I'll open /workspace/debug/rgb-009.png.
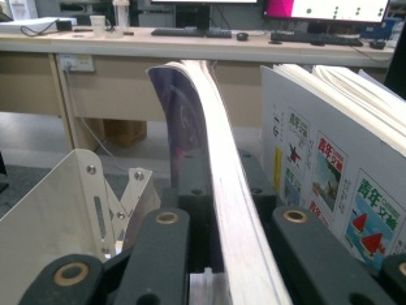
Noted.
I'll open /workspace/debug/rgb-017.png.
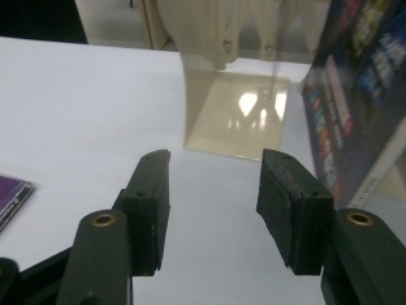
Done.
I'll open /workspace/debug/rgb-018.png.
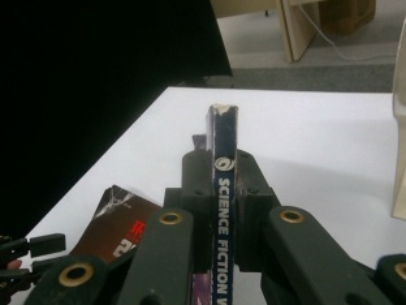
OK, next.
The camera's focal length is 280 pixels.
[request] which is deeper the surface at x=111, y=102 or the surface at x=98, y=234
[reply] surface at x=111, y=102
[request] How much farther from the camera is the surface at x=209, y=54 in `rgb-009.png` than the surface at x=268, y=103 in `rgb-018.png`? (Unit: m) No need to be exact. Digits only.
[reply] 0.9
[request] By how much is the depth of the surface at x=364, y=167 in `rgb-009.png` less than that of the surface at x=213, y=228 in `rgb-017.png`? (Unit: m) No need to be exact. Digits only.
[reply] 0.1
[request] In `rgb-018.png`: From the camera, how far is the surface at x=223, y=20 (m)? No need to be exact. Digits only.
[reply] 2.7
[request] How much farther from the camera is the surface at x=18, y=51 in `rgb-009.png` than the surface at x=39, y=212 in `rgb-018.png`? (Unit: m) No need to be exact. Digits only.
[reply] 0.2
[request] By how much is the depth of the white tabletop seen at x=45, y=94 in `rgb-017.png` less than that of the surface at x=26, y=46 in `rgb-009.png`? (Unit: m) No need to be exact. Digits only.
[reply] 1.0
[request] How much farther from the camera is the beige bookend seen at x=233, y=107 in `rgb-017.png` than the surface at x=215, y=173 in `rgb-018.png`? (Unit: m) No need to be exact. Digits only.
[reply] 0.2
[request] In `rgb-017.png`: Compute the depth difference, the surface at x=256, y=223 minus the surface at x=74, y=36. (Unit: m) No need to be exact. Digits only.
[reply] -1.2
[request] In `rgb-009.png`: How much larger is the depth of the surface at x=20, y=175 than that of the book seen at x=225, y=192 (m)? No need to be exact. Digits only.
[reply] 1.5
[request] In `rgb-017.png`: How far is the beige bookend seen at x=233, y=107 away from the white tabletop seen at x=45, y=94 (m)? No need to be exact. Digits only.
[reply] 0.2
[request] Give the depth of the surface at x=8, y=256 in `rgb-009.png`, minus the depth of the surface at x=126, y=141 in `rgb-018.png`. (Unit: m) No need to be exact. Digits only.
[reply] -0.3
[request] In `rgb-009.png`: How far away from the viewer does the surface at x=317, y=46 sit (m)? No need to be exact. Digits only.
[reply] 1.4
